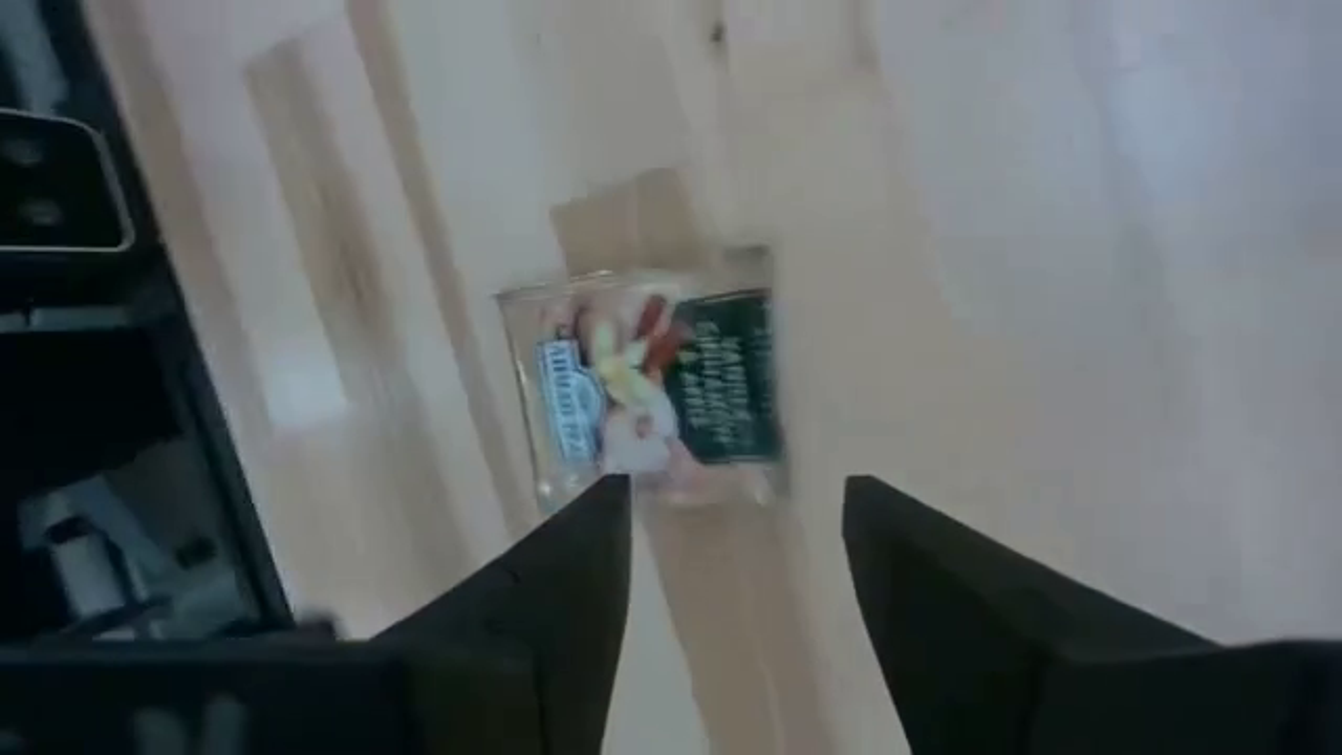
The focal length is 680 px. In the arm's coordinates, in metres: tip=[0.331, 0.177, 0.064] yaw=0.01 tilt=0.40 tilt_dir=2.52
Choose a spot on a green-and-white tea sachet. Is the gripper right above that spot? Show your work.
Green-and-white tea sachet: pixel (653, 382)
Where the gripper would land: (803, 424)
Gap right in the picture ~ -0.039 m
Gap up in the picture ~ 0.009 m
Picture right, in the arm's axes = (cos(yaw), sin(yaw)) = (cos(0.01), sin(0.01)) = (1.000, 0.010)
Picture up, in the arm's axes = (-sin(yaw), cos(yaw)) = (-0.010, 1.000)
Move = gap right * picture right + gap up * picture up = -0.039 * (1.000, 0.010) + 0.009 * (-0.010, 1.000) = (-0.039, 0.009) m
Goal = tip + move = (0.331, 0.177) + (-0.039, 0.009) = (0.292, 0.186) m
Length of the move = sqrt((-0.039)**2 + 0.009**2) = 0.040 m
Lined up (within 0.02 m)? 0.040 >= 0.02, so no
